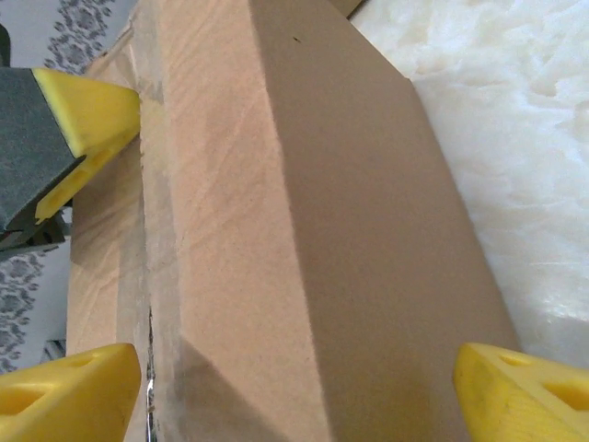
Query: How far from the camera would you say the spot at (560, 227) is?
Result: The camera is 181 millimetres from the spot at (560, 227).
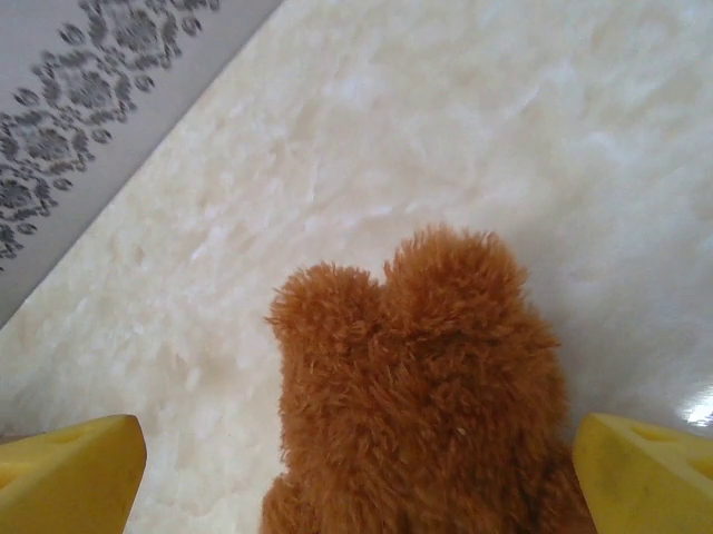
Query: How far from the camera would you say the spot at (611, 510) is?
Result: The camera is 83 millimetres from the spot at (611, 510).
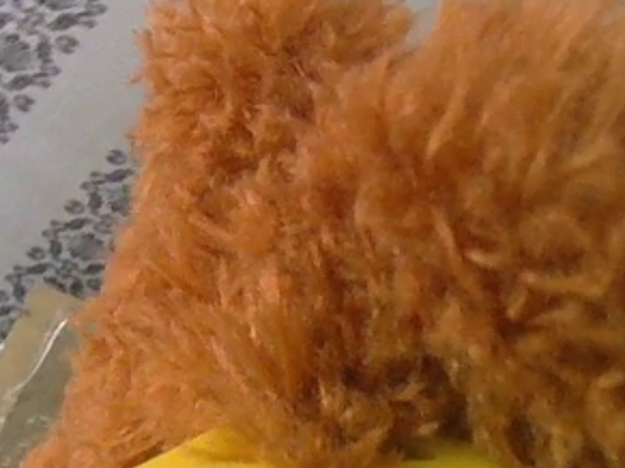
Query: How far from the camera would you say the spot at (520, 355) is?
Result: The camera is 78 millimetres from the spot at (520, 355).
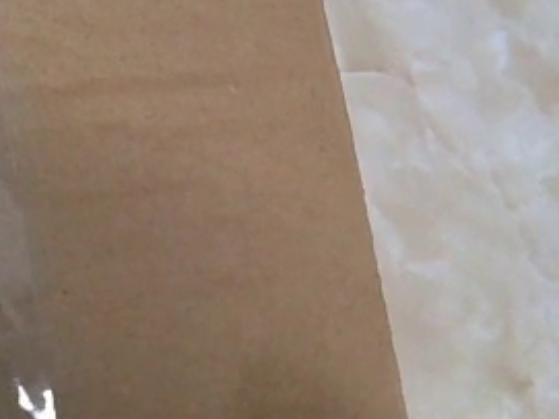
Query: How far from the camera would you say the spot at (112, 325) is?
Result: The camera is 92 millimetres from the spot at (112, 325).
